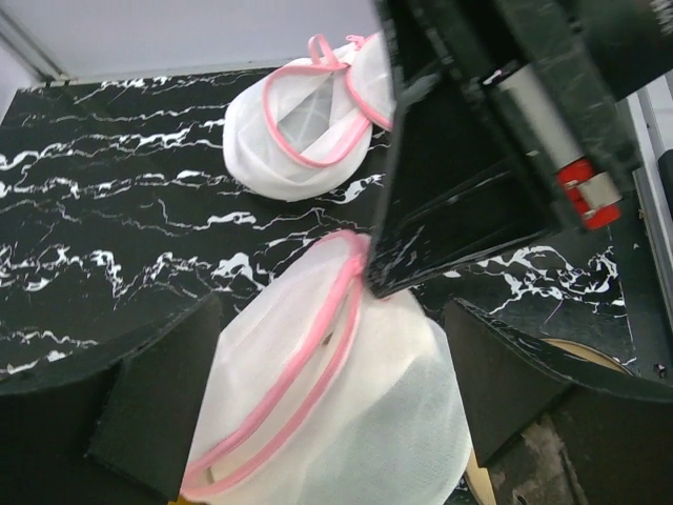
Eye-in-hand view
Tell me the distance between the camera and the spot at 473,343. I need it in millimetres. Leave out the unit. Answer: 128
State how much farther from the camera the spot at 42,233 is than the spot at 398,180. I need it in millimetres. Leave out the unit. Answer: 304
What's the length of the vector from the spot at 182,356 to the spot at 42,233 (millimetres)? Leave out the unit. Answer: 448
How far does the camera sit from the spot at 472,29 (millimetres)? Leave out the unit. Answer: 111
